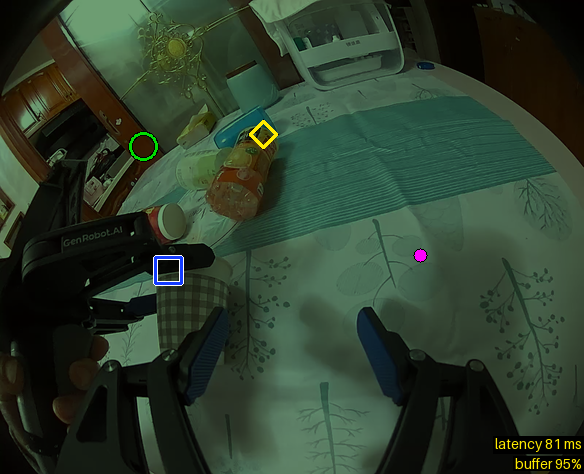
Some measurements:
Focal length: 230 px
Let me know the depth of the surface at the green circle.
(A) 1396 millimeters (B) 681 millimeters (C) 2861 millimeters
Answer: B
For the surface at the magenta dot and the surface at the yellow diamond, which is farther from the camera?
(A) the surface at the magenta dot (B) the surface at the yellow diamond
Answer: B
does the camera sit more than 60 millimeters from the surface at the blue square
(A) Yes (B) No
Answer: A
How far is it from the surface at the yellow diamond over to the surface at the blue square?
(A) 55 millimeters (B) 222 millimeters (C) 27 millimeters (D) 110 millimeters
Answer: B
